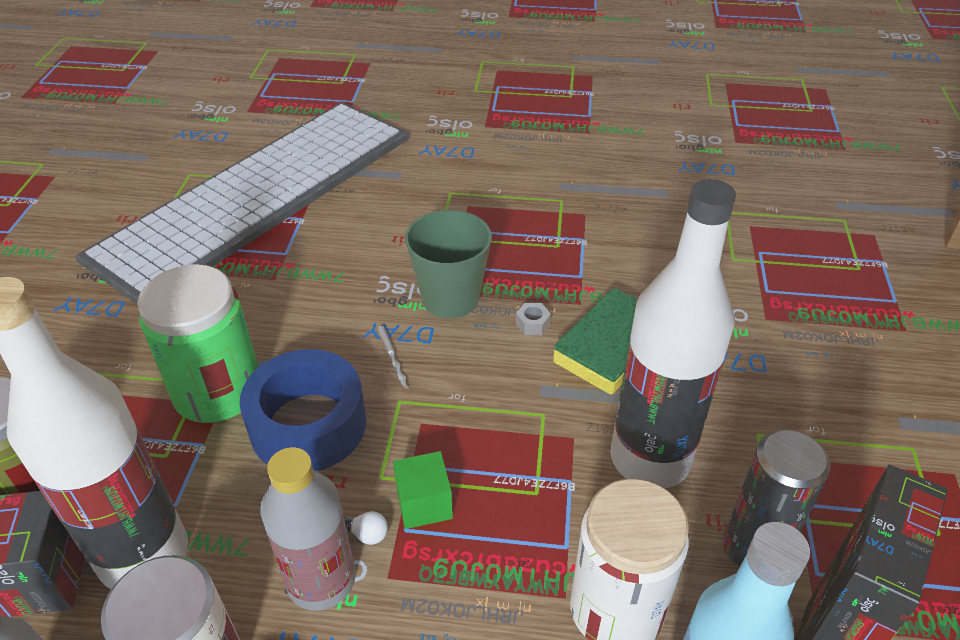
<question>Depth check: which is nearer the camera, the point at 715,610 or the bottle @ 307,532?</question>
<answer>point at 715,610</answer>
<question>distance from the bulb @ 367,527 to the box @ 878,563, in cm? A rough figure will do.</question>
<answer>39</answer>
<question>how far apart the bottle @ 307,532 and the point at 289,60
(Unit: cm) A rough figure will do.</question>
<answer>94</answer>
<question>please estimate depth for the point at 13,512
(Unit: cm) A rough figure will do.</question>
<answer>65</answer>
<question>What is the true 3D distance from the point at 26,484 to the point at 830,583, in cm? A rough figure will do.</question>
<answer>63</answer>
